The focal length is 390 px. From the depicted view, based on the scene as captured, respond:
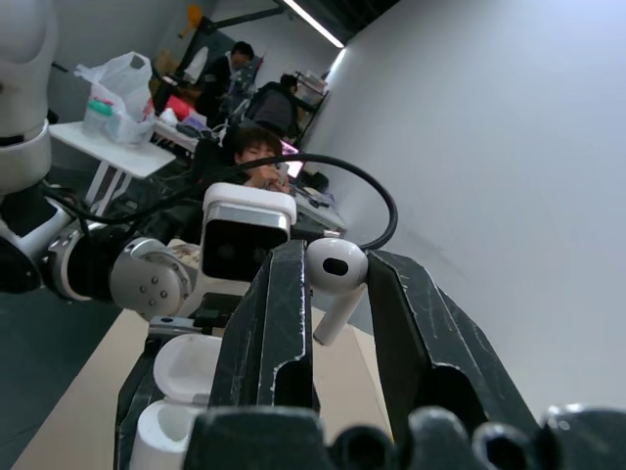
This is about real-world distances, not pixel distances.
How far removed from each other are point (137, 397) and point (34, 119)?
0.708 ft

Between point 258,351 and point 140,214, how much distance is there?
0.260 m

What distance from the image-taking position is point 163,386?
134 millimetres

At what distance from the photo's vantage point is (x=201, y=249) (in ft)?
0.609

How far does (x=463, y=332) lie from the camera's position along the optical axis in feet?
0.212

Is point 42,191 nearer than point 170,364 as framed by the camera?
No

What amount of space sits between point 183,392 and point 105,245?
0.208 metres

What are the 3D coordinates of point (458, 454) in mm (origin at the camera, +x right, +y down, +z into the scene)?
(18, 27, 47)

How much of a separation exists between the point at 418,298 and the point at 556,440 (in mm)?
30

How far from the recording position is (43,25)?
0.708 feet

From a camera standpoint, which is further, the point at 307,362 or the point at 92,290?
the point at 92,290

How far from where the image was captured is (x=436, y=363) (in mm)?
60

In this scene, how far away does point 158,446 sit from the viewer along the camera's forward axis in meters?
0.111

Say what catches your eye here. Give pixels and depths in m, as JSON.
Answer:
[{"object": "case", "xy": [187, 366], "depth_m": 0.137}]

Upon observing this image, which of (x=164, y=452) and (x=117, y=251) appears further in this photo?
(x=117, y=251)

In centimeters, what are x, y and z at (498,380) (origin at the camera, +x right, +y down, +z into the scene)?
(2.9, 2.3, 5.9)

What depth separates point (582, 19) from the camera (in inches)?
43.79

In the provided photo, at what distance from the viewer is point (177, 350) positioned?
146mm
